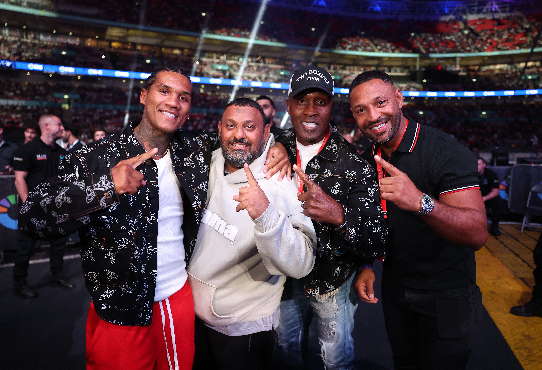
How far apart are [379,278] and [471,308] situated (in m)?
2.45

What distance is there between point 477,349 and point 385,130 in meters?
2.25

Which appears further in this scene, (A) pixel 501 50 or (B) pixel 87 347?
(A) pixel 501 50

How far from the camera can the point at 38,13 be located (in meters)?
15.5

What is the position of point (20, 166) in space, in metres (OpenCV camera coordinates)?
(-2.88, -0.21, 3.64)

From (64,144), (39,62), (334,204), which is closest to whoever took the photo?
(334,204)

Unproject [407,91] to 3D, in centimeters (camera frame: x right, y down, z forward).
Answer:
(886, -606, 2052)

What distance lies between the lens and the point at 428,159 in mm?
1574

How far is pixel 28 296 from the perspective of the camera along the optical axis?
11.3 ft

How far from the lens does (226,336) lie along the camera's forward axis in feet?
5.20

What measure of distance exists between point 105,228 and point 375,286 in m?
3.28

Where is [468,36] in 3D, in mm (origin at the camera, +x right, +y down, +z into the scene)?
(13956, -10530, 22406)

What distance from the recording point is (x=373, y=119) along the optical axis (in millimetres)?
1614

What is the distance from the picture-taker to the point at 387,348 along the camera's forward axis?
105 inches

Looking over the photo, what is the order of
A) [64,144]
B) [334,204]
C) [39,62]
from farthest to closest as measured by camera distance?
[39,62]
[64,144]
[334,204]

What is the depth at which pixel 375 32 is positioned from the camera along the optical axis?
75.3ft

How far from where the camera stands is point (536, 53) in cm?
1984

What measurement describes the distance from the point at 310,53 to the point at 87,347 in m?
22.4

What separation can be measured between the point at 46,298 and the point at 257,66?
19.4 metres

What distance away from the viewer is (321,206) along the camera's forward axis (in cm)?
128

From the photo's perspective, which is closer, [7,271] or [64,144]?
[7,271]

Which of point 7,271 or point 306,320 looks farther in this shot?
point 7,271

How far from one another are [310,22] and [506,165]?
17806 mm
